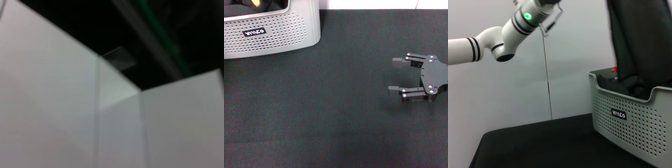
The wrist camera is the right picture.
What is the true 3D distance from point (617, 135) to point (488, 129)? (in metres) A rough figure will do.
0.46 m.
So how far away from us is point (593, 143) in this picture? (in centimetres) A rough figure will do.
60 cm.
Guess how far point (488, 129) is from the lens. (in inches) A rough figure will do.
30 in.
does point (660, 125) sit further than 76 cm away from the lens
No.
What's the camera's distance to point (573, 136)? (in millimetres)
656 mm.
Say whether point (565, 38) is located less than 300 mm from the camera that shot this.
No.
